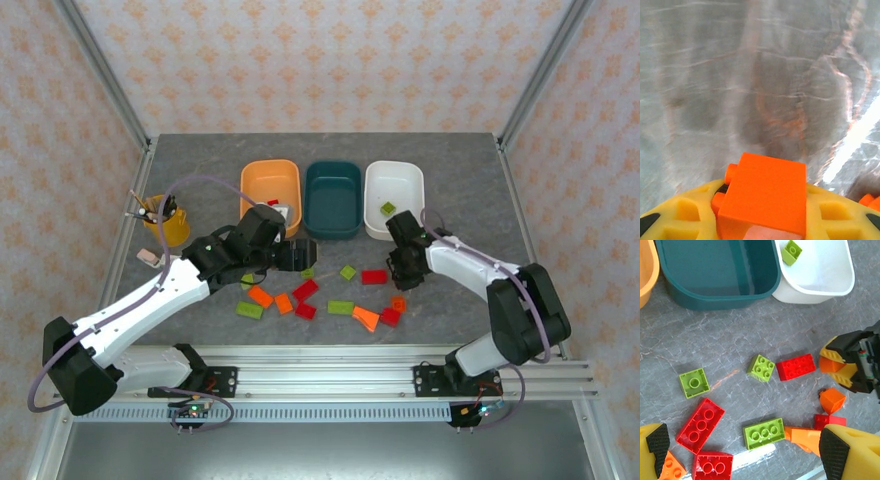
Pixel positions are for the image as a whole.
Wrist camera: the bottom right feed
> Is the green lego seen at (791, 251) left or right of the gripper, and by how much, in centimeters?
right: 8.7 cm
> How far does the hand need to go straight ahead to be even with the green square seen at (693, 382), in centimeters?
roughly 14.9 cm
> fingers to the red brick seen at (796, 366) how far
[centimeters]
roughly 24.8 cm
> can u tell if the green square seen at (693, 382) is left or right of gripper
left
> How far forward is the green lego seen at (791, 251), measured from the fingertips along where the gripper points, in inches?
roughly 13.9 in
